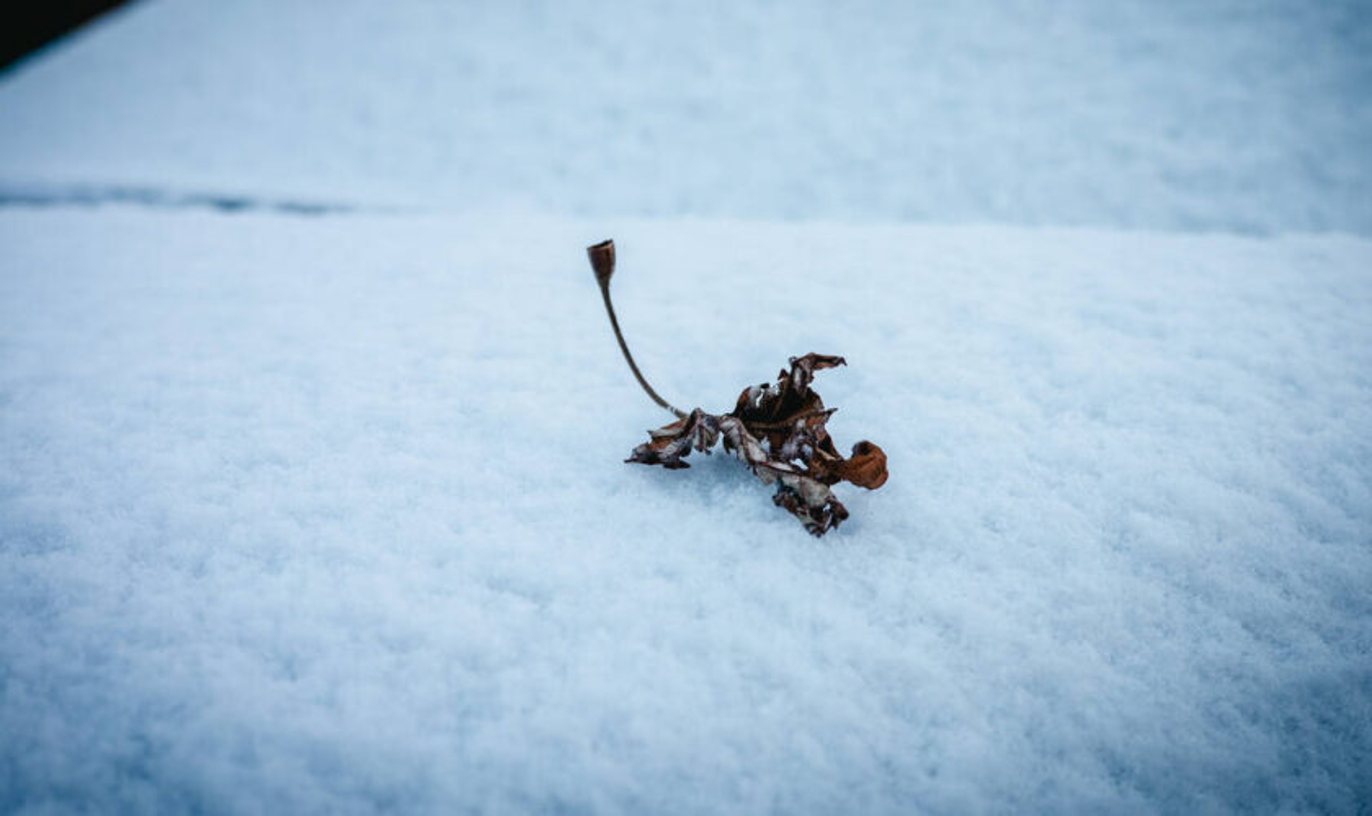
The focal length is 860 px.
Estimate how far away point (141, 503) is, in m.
0.198
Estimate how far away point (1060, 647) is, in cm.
17.1
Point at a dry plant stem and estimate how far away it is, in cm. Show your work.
Location: (603, 279)
Edges: (592, 247), (678, 418)
Apparent size = √((678 - 592)² + (418 - 247)²) = 191 px
Actual size ≈ 3.9 cm
Distance = focal length × actual size / apparent size = 860 × 3.9 / 191 = 17.6 cm
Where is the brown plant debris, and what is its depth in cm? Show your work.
Location: (760, 431)
Edges: (587, 252), (877, 487)
Apparent size = √((877 - 587)² + (487 - 252)²) = 373 px
Actual size ≈ 8.5 cm
Distance = focal length × actual size / apparent size = 860 × 8.5 / 373 = 19.6 cm
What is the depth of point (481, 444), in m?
0.215
